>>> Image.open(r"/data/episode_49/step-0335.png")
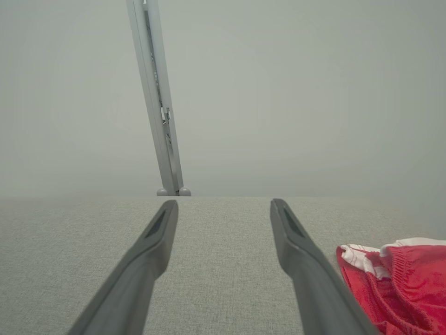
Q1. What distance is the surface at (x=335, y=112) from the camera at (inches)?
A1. 24.8 in

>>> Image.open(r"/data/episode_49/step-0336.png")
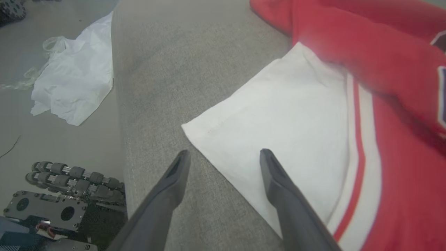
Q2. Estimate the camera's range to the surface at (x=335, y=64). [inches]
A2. 5.6 in

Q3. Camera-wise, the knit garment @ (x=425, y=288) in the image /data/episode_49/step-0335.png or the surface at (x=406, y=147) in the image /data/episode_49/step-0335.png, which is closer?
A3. The knit garment @ (x=425, y=288) in the image /data/episode_49/step-0335.png

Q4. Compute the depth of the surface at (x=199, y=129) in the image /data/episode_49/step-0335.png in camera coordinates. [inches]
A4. 27.3 in

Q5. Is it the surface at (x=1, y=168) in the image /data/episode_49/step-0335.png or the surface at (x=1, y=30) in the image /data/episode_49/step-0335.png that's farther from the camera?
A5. The surface at (x=1, y=168) in the image /data/episode_49/step-0335.png

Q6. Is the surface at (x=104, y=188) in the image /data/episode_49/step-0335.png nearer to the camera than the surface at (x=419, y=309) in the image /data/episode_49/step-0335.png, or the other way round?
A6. The surface at (x=419, y=309) in the image /data/episode_49/step-0335.png

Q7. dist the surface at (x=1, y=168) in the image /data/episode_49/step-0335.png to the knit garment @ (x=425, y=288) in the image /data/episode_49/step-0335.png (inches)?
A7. 47.0 in

